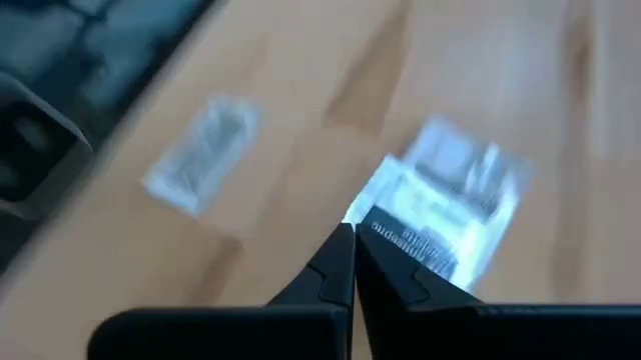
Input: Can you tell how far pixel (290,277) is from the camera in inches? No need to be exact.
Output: ~5 inches
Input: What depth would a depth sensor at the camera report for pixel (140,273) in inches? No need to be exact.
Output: ~5 inches
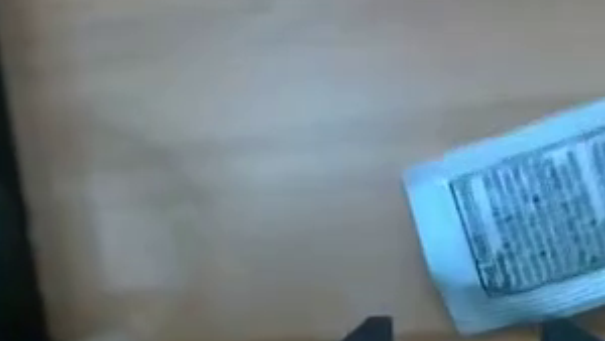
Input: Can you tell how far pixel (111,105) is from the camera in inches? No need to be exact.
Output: ~5 inches
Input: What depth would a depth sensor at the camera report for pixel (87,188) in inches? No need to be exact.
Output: ~5 inches
